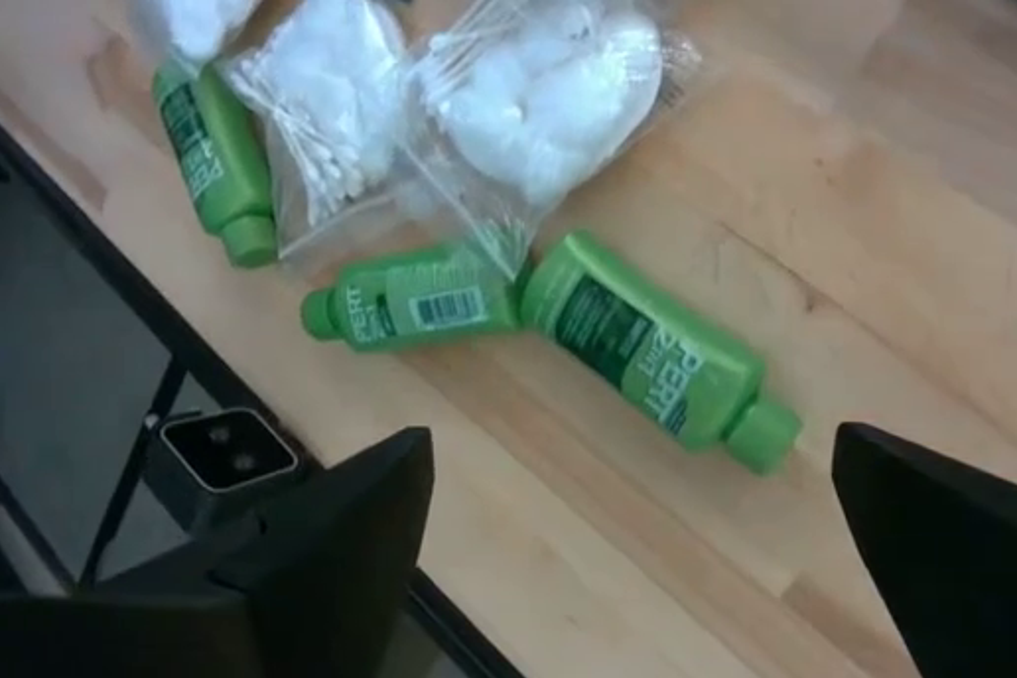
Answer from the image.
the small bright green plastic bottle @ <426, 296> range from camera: 23.2 centimetres
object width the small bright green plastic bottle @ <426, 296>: 3.5 centimetres
